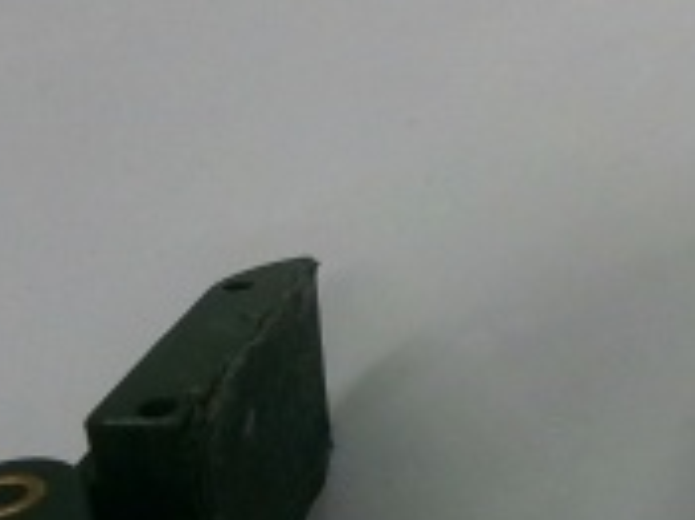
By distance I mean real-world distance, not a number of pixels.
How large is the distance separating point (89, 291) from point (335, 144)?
0.129ft

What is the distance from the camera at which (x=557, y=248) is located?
0.116 m

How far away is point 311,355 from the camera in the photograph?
94 millimetres

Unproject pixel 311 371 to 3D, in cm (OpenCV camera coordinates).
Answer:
(-0.3, 1.2, 9.4)

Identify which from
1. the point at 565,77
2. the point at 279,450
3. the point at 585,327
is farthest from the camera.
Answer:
the point at 565,77

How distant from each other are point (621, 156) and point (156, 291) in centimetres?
6.7

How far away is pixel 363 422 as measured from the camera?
4.30 inches

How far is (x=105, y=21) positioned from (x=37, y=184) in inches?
1.24

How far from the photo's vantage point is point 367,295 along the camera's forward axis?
0.118 m

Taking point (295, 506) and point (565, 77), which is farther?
point (565, 77)

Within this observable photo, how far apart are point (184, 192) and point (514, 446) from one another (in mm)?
60

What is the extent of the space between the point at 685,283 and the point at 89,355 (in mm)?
79

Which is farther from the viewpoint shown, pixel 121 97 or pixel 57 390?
pixel 121 97

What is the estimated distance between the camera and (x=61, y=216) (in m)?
0.132

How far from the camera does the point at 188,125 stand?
138 mm

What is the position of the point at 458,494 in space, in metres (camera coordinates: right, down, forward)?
(0.013, 0.028, 0.102)

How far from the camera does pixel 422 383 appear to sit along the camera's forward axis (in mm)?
110

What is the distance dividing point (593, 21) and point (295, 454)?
0.285ft

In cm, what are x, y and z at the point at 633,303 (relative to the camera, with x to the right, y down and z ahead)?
(3.8, 0.6, 11.0)

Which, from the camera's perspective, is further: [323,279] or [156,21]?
[156,21]

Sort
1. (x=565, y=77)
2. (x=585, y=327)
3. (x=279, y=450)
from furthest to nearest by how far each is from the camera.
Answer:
(x=565, y=77), (x=585, y=327), (x=279, y=450)

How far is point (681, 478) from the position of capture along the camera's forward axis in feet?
0.319

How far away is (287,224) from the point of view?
0.125 meters
